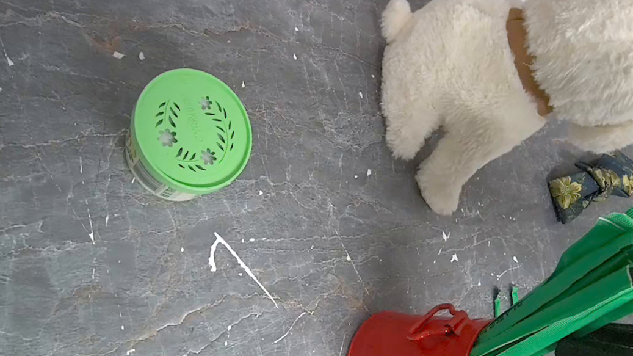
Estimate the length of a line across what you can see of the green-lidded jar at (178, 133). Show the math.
Actual span ≈ 6.9 cm
Edges: (129, 126), (252, 145)
Span in pixels = √((252 - 129)² + (145 - 126)²) = 124 px
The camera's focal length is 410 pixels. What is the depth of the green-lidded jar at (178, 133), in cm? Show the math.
Distance from the camera = focal length · actual span / span in pixels = 410 · 6.9 / 124 = 22.8 cm
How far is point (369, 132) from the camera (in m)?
0.378
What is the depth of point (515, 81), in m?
0.321
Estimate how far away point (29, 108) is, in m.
0.233
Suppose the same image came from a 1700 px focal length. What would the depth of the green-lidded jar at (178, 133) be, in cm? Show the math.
Distance from the camera = focal length · actual span / span in pixels = 1700 · 6.9 / 124 = 94.6 cm
